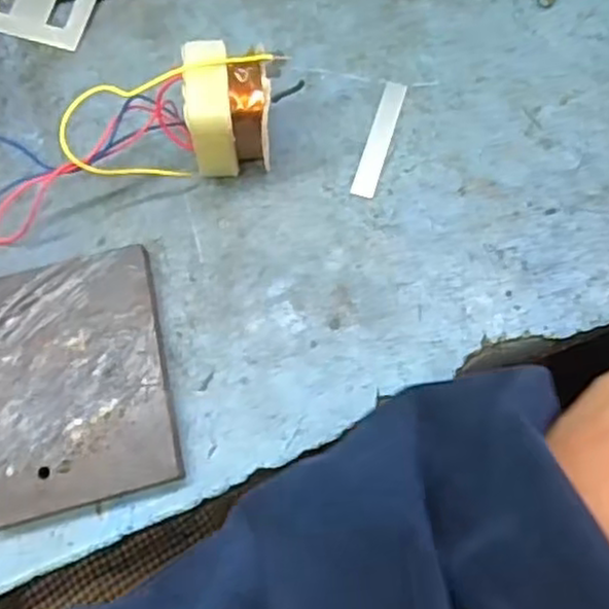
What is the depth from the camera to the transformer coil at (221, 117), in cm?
34.9
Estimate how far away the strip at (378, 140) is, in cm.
37.6
